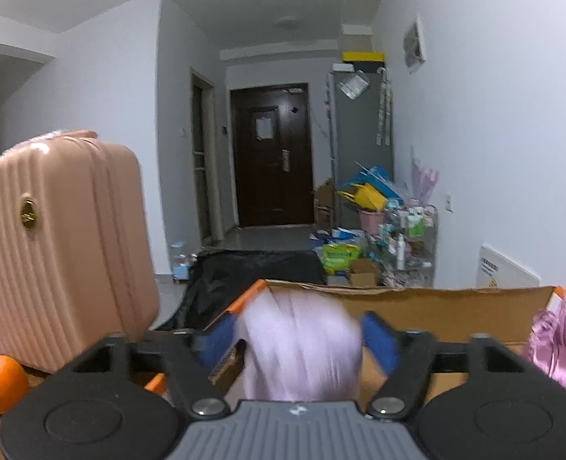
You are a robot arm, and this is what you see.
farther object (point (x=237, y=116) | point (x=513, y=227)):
point (x=237, y=116)
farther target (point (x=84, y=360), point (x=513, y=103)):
point (x=513, y=103)
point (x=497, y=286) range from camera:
97.6 centimetres
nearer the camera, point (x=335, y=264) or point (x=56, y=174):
point (x=56, y=174)
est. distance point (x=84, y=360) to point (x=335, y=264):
242.8 centimetres
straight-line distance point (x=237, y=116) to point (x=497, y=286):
421.1 centimetres
